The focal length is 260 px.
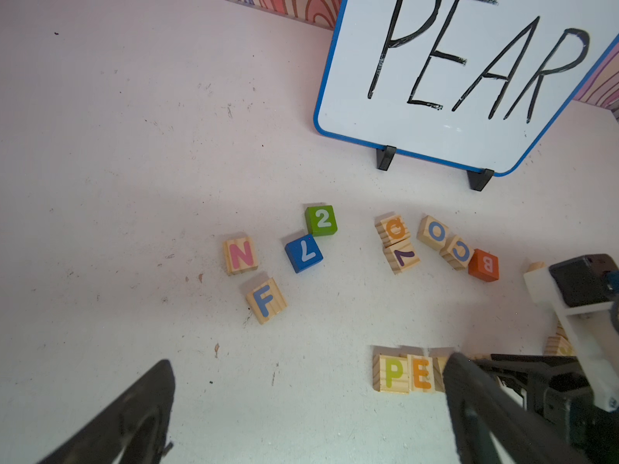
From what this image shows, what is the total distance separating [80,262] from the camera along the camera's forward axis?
22.0cm

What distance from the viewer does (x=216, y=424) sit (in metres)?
0.210

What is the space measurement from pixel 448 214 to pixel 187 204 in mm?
328

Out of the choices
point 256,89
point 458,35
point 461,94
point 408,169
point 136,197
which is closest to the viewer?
point 136,197

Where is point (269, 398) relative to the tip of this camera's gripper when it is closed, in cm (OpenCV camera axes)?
(-3.1, 8.6, 13.1)

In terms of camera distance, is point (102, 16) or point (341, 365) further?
point (102, 16)

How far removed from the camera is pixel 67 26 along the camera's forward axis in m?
0.299

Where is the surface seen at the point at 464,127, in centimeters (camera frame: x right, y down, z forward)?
(19.4, -12.4, 33.4)

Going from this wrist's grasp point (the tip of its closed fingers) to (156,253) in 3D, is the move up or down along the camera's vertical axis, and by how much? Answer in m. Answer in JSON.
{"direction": "up", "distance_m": 0.030}

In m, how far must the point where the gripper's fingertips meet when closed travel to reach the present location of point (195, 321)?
0.169

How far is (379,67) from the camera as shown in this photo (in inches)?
11.23

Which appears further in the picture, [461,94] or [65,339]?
[461,94]

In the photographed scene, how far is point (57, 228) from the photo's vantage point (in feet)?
0.735

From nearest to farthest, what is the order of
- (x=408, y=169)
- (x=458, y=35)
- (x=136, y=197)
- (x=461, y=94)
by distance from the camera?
1. (x=136, y=197)
2. (x=458, y=35)
3. (x=461, y=94)
4. (x=408, y=169)

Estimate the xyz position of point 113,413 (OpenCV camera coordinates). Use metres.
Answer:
(-0.055, 0.047, 0.070)

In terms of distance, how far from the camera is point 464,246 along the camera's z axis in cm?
32.8

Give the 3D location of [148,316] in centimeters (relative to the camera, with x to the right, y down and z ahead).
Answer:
(-14.1, 6.9, 22.1)

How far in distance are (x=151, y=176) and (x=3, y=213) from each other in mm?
121

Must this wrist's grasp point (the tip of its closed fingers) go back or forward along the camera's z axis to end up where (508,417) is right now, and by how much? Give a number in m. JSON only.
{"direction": "back", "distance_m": 0.028}

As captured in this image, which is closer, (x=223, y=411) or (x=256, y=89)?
(x=223, y=411)

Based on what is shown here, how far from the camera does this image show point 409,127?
12.93 inches

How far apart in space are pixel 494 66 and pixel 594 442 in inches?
12.74

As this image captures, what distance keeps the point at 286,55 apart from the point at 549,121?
359 millimetres

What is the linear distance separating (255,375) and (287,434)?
52mm

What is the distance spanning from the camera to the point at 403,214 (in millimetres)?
337

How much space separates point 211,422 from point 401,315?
0.204m

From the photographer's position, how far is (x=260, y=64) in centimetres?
36.2
